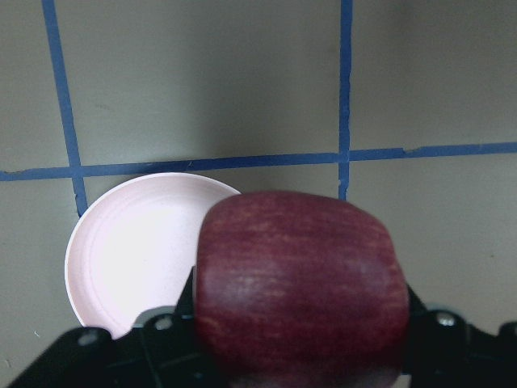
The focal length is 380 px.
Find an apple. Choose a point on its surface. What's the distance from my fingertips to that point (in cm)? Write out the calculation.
Where the fingertips would meet: pixel (292, 284), depth ≈ 15.9 cm
Apple: pixel (302, 303), depth ≈ 11.5 cm
Forward = object depth - fingertip depth = 11.5 - 15.9 = -4.4 cm
Right of the fingertips ≈ 0.0 cm
Down from the fingertips ≈ -0.5 cm
Straight-line distance = √(forward² + right² + down²) = √((-4.4)² + 0.0² + (-0.5)²) = 4.4 cm
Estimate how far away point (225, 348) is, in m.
0.113
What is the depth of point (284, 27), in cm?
31.8
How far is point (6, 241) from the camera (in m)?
0.355
